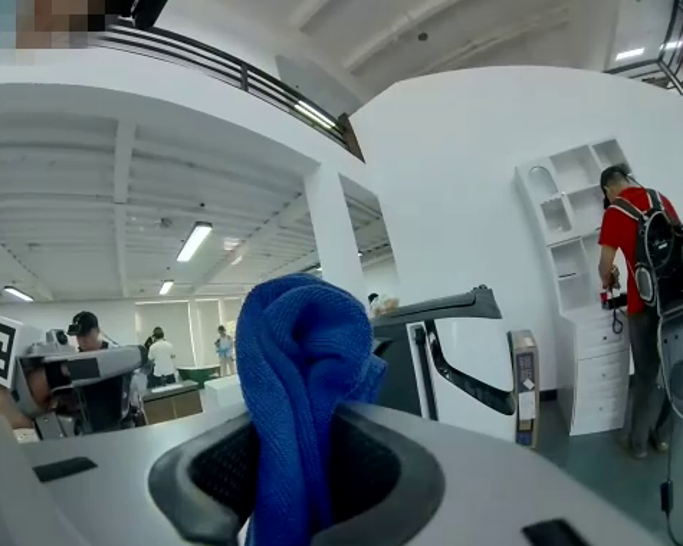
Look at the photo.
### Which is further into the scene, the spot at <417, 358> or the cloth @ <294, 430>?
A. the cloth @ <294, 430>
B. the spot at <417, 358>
B

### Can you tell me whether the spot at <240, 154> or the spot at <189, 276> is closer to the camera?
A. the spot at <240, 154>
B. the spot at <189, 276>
A

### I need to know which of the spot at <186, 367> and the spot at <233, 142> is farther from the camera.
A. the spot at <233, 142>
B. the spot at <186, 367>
B

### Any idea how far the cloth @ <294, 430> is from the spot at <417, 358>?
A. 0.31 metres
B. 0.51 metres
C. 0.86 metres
C

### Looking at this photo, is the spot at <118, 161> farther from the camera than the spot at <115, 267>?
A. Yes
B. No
B

